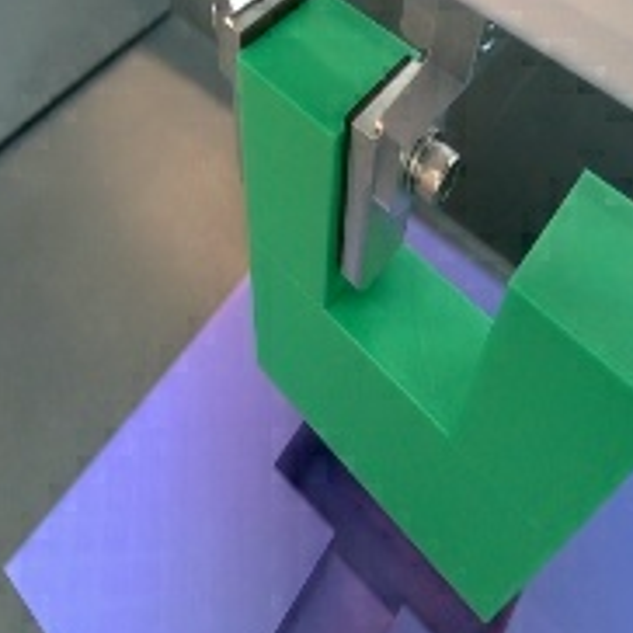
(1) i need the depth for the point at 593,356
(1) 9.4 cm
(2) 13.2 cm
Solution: (1)
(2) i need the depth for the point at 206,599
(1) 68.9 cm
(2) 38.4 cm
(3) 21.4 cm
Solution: (3)
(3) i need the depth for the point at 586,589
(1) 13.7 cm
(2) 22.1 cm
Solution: (2)
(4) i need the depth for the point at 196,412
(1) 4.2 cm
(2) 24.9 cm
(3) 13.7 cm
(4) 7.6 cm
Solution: (2)
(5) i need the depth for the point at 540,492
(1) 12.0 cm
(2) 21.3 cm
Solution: (1)
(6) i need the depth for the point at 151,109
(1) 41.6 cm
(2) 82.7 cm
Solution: (1)
